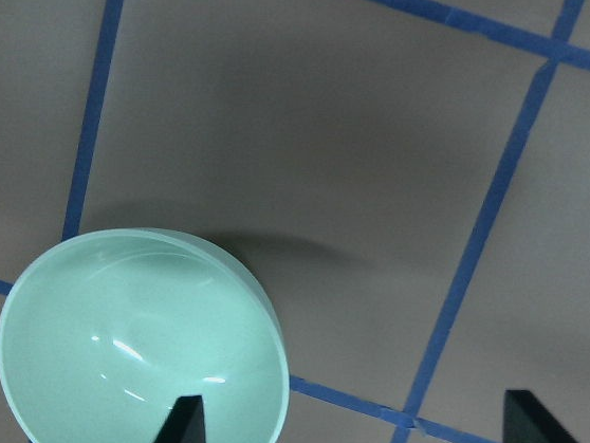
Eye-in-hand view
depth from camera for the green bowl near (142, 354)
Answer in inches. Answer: 12.2 in
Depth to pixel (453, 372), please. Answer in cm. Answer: 29.5 cm
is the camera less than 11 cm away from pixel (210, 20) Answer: No
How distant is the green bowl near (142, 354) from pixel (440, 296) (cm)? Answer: 18.5 cm
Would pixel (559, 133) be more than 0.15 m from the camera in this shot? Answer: Yes
